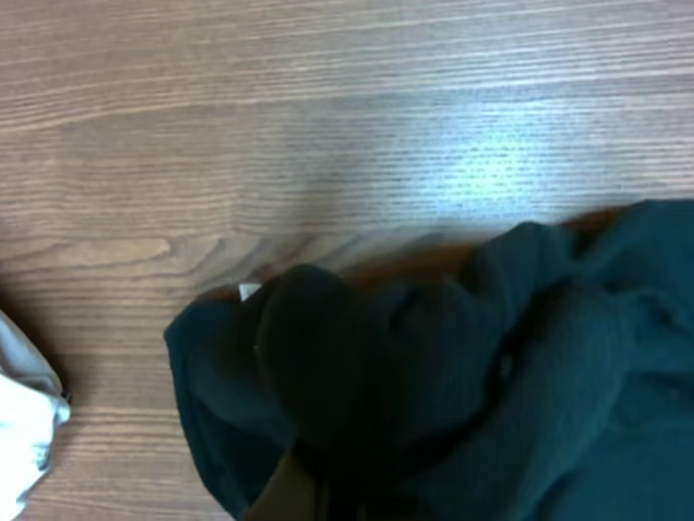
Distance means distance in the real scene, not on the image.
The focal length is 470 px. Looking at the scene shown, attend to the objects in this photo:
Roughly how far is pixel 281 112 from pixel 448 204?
0.415ft

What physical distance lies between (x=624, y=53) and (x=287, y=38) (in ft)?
0.703

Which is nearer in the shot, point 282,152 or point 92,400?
point 282,152

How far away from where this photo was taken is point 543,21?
0.296 meters

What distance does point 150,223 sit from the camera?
1.077ft

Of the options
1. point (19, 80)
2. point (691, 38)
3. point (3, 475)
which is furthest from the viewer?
point (19, 80)

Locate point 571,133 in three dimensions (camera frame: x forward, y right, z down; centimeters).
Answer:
(30.1, 14.3, -8.1)

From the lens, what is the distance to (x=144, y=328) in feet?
1.100

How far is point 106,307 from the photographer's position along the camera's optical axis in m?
0.336

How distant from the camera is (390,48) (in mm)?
305

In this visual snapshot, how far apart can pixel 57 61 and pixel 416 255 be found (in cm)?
28.2

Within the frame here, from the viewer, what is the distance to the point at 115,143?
1.068 ft

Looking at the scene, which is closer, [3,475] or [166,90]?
[3,475]

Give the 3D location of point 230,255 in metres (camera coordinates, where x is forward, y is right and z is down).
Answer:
(0.326, -0.080, -0.003)

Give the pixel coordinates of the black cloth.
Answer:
[358, 379]

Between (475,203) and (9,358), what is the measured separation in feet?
0.999

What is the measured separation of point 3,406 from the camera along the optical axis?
0.876 ft

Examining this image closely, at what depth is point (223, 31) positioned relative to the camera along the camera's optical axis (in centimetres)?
31.3
